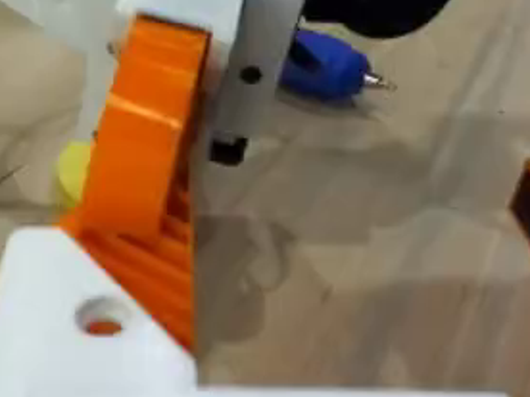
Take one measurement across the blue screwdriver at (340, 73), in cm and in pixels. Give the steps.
Physical span ≈ 4.2 cm
Opposite edges: (331, 101), (349, 46)
Apparent span = √((349 − 331)² + (101 − 46)²) = 58 px
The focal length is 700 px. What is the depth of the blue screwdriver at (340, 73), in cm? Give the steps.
Depth = focal length × physical span / apparent span = 700 × 4.2 / 58 = 50.7 cm
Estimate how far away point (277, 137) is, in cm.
49.4
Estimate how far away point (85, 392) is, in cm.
9.1
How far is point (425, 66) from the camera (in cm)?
58.4
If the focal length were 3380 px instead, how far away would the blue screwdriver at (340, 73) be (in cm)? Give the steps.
Depth = focal length × physical span / apparent span = 3380 × 4.2 / 58 = 244.8 cm
